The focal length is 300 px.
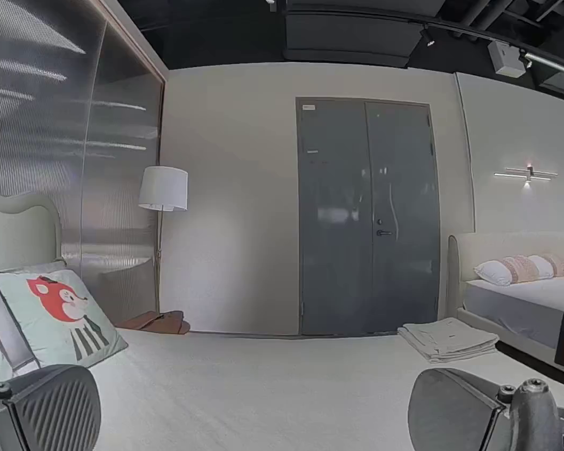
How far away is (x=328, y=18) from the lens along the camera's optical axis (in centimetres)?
221.4

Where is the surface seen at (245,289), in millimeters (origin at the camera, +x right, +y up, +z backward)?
(-336, -603, -2781)

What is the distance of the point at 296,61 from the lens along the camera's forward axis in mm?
2884

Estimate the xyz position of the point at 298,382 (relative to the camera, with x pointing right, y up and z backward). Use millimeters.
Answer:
(53, -465, -822)

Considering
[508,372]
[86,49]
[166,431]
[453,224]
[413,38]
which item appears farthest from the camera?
[453,224]

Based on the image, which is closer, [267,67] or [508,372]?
[508,372]

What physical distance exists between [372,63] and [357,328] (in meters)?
2.728

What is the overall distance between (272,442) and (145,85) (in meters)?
2.936

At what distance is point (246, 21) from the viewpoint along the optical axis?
9.522 ft

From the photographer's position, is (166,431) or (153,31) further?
(153,31)

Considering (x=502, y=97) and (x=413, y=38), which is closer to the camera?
(x=413, y=38)

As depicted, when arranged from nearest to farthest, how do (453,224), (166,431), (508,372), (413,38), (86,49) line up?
(166,431)
(508,372)
(86,49)
(413,38)
(453,224)

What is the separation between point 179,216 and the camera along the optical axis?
2.800 metres

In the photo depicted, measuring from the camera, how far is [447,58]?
2916 millimetres

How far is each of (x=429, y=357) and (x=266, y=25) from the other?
3.395 m

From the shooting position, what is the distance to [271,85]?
9.427 feet

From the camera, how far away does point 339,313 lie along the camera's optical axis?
2789 mm

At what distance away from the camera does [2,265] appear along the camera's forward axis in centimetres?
85.2

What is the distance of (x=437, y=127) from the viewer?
286.5 cm

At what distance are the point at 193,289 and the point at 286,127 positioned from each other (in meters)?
1.811

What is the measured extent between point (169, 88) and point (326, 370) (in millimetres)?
3060

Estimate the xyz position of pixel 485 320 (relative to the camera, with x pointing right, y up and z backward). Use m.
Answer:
(1.717, -0.782, -2.102)

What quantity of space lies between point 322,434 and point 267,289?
7.349 ft
